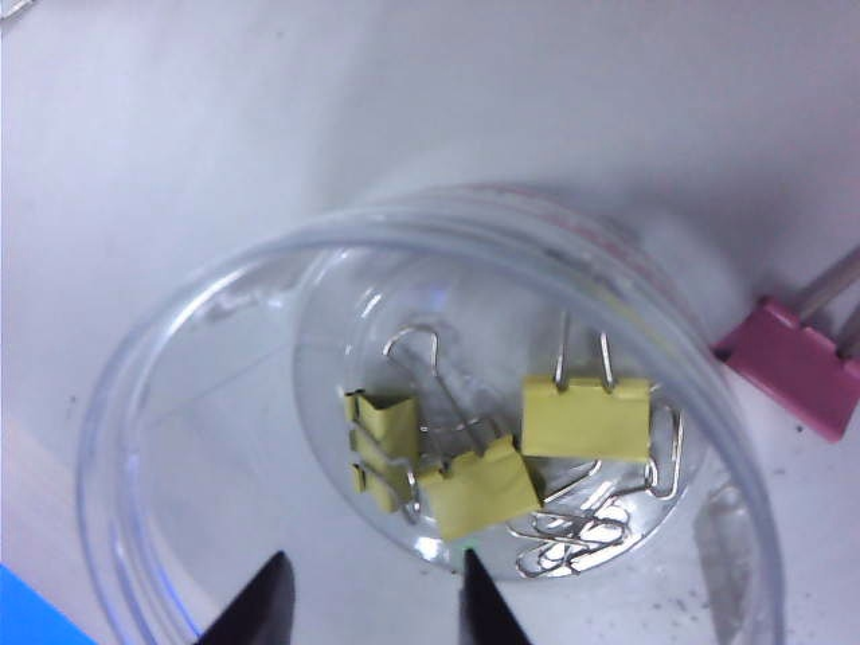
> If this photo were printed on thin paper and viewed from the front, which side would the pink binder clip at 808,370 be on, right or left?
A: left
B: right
B: right
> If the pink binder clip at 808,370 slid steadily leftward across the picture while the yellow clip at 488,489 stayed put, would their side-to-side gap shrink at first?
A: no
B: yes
B: yes
